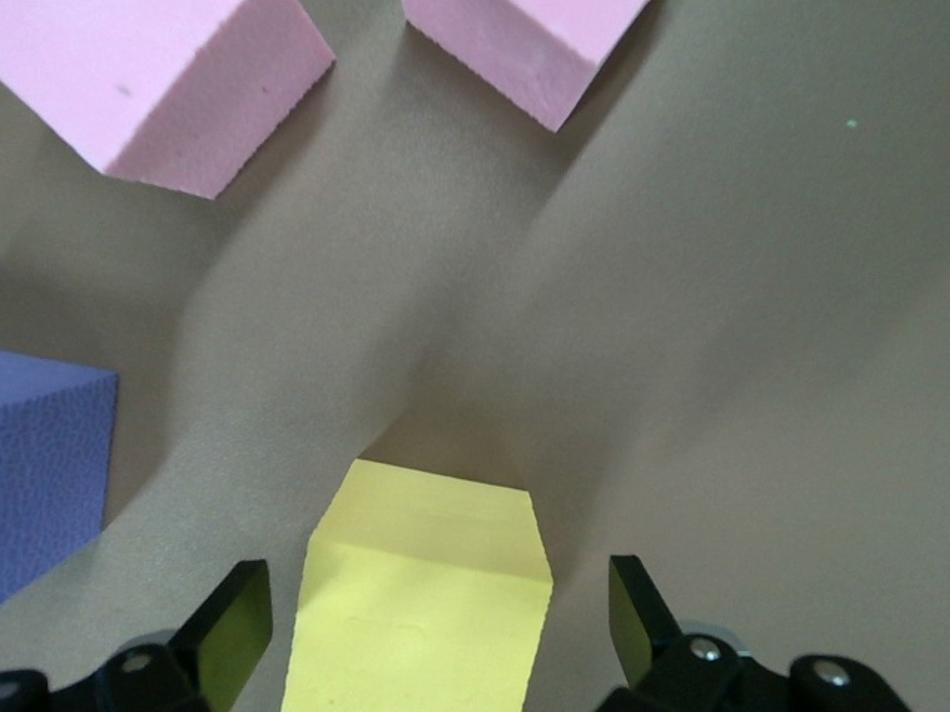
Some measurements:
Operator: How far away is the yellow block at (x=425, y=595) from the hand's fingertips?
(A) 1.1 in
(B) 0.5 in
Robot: A
